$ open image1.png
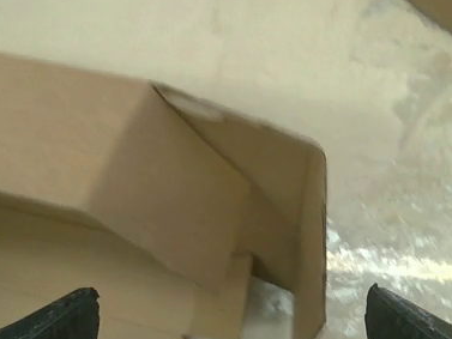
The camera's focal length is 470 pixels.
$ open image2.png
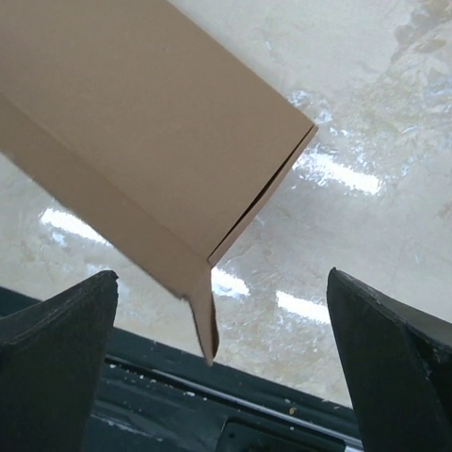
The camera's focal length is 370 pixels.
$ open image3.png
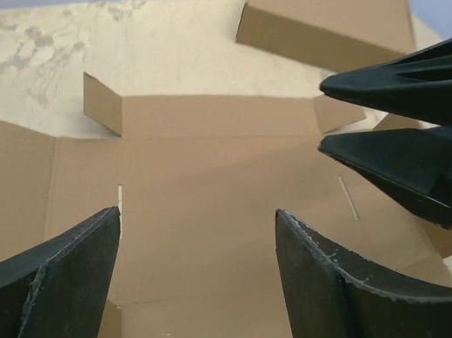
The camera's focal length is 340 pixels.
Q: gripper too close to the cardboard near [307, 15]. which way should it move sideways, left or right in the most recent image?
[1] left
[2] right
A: 1
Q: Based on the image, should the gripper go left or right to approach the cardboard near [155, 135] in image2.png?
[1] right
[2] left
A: 2
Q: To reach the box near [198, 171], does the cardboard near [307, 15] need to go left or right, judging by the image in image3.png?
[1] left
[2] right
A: 1
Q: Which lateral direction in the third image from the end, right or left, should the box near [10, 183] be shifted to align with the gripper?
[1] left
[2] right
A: 2
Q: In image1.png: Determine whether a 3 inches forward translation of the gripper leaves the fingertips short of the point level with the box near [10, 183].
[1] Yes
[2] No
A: 2
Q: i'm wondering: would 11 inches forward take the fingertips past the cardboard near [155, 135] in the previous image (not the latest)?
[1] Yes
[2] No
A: 1
